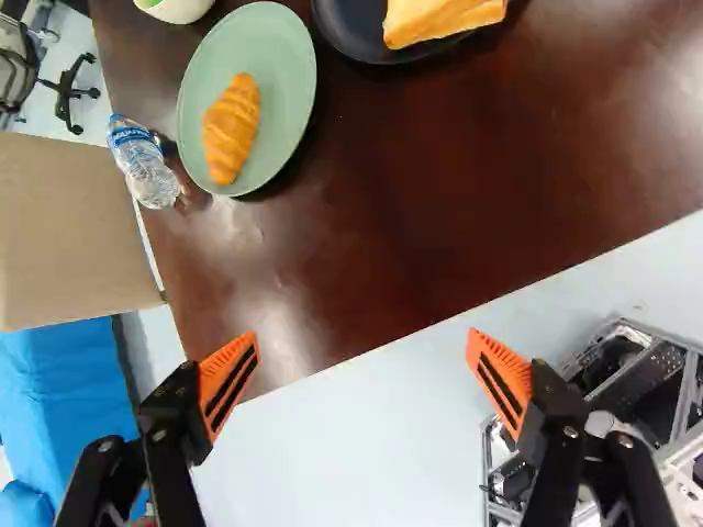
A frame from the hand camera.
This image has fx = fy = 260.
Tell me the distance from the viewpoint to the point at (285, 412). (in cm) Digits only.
124.2

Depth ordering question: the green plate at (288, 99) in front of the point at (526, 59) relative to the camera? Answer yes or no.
No

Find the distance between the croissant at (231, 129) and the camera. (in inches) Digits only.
13.1

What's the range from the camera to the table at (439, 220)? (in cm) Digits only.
26.8

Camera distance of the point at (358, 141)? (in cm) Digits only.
30.4

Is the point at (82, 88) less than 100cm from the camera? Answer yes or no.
No

